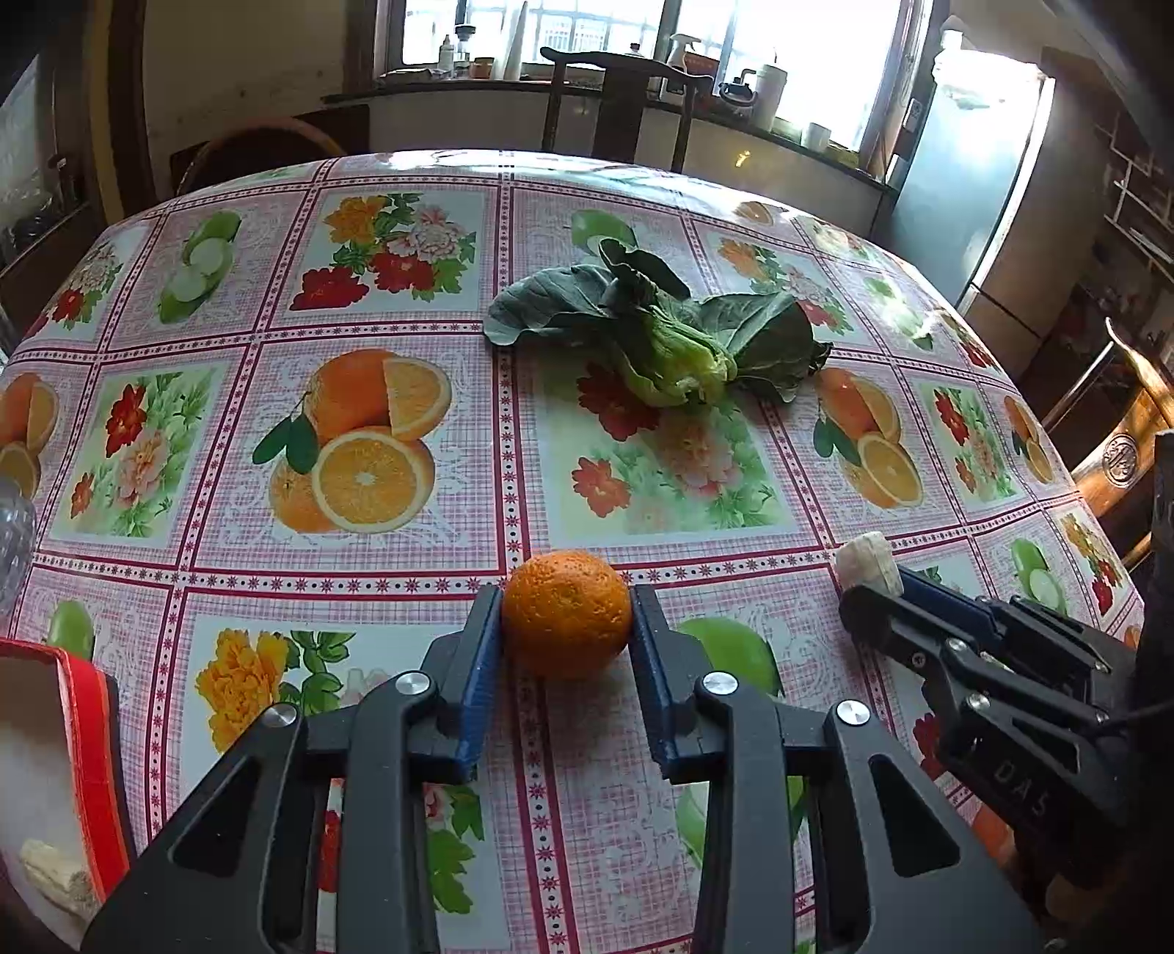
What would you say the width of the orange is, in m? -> 0.03 m
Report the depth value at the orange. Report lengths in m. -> 0.10 m
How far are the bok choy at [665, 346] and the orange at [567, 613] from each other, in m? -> 0.12 m
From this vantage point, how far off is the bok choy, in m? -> 0.17 m
